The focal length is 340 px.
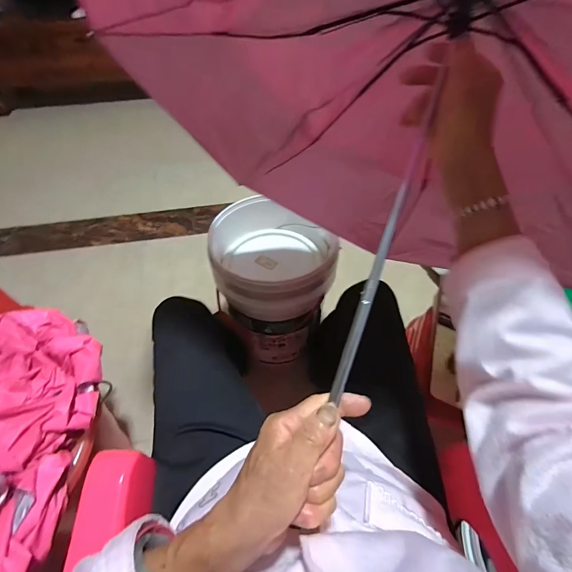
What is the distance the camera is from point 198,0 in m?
0.430

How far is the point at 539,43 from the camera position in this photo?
1.230ft

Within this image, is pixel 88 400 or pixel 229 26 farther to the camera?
pixel 88 400

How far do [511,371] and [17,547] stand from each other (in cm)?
59.4

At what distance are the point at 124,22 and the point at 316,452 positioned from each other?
1.934ft

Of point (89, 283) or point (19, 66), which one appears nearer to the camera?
point (89, 283)

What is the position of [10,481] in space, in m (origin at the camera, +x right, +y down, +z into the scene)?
(-0.375, 0.263, 0.463)

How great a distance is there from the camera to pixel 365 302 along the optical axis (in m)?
0.302

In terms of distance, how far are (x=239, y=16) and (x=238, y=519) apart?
58.6cm

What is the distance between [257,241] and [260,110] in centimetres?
35.3

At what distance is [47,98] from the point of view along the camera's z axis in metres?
2.058

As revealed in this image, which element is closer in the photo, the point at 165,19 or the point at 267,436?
the point at 267,436

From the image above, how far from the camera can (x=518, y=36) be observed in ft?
1.227

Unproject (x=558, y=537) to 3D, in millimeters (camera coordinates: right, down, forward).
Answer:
(157, 144, 215)

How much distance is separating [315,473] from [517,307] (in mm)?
210

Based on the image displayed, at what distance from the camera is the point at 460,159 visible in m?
0.319

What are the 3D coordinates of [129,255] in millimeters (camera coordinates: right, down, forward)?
(-576, -118, 1204)

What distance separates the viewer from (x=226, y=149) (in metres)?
0.665

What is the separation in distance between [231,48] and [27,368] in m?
0.674

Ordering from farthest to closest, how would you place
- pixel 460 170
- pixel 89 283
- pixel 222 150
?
pixel 89 283 > pixel 222 150 > pixel 460 170

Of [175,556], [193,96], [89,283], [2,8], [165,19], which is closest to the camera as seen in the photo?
[175,556]

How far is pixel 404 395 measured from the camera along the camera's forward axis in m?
0.560

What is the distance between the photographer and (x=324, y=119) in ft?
1.935
